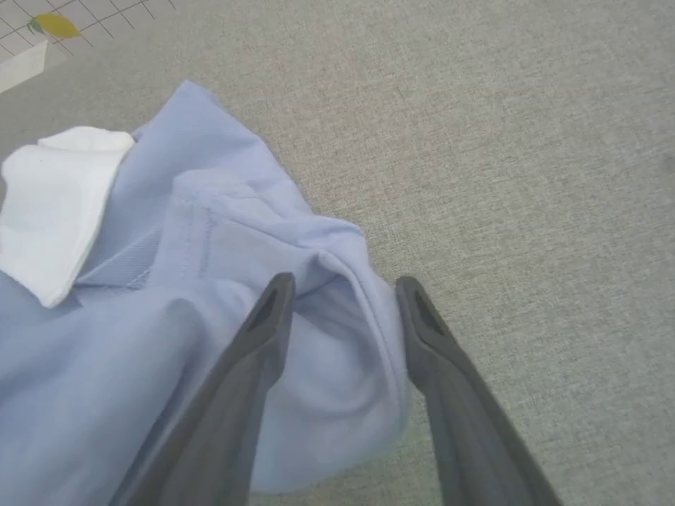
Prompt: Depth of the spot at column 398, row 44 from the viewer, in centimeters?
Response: Approximately 19.1 centimeters.

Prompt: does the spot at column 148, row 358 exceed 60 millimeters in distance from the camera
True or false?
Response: true

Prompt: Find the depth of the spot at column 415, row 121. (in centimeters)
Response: The camera is 17.2 centimeters from the spot at column 415, row 121.

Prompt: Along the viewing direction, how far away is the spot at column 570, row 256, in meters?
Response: The camera is 0.140 meters from the spot at column 570, row 256.

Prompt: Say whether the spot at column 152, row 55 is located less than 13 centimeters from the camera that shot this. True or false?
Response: false

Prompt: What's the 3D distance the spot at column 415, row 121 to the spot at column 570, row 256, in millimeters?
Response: Straight line: 93 millimeters.

